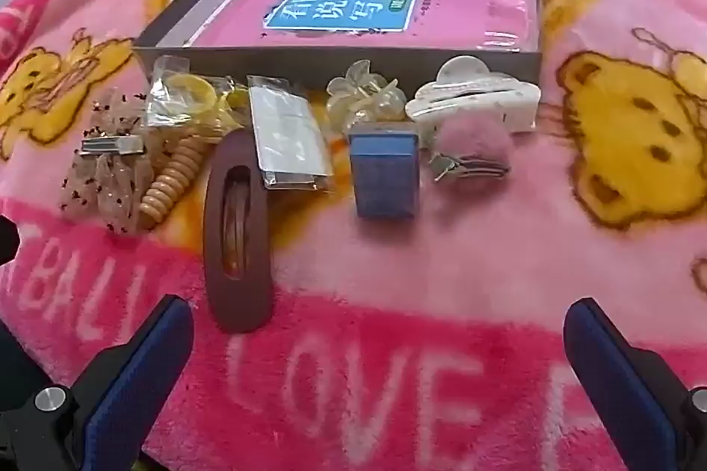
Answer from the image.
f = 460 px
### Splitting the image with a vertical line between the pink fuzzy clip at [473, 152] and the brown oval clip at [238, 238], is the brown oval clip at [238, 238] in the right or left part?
left

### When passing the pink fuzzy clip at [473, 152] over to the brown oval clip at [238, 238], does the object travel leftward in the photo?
yes

